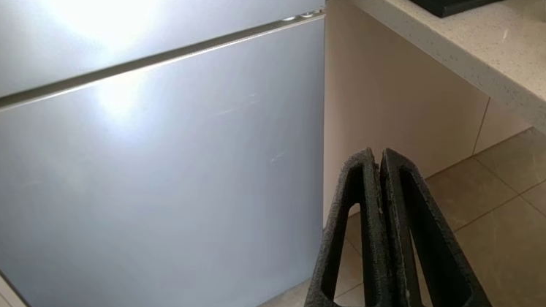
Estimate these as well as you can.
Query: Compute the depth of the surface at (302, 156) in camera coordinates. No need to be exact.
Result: approx. 100 cm
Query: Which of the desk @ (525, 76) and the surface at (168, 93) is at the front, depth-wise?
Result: the desk @ (525, 76)
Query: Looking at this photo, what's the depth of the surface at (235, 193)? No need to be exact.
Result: approx. 97 cm
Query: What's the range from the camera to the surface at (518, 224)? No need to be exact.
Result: approx. 142 cm
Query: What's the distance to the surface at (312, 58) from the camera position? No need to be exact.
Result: approx. 86 cm
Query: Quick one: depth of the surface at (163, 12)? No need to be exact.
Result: approx. 69 cm
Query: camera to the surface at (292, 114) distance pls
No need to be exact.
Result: approx. 92 cm
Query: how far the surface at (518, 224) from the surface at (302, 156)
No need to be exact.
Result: approx. 86 cm
